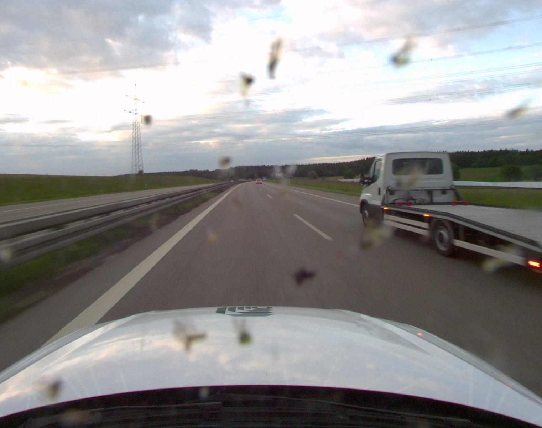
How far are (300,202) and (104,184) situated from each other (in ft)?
144

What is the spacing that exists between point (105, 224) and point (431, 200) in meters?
7.42

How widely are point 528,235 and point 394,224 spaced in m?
4.61

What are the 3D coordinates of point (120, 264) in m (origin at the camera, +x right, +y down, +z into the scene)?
(-2.69, 0.88, 6.08)

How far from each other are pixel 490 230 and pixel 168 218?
10317 mm

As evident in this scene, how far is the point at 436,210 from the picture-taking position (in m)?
7.39

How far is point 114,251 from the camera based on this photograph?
7205 mm

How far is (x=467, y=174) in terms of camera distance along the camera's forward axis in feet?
28.1

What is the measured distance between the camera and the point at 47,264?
5.71 m

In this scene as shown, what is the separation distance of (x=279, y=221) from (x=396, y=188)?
4.45 m

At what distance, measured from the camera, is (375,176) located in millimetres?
9480

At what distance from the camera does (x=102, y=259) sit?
6.50m

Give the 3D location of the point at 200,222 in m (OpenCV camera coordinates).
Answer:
(-2.44, 0.28, 11.83)

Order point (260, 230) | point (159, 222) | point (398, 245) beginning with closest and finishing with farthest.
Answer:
point (398, 245)
point (260, 230)
point (159, 222)

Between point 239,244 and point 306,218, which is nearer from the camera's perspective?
point 239,244

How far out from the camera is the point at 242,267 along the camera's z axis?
5.99 meters

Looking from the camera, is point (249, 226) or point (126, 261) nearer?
point (126, 261)

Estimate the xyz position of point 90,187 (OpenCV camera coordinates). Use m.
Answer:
(-25.88, -3.65, 47.17)

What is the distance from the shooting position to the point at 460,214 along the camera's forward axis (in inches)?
262

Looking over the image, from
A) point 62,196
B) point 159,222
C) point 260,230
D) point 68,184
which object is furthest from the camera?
point 68,184

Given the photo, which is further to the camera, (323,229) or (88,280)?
(323,229)

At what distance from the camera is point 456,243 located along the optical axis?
6538 mm

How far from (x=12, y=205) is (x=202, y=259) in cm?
2545
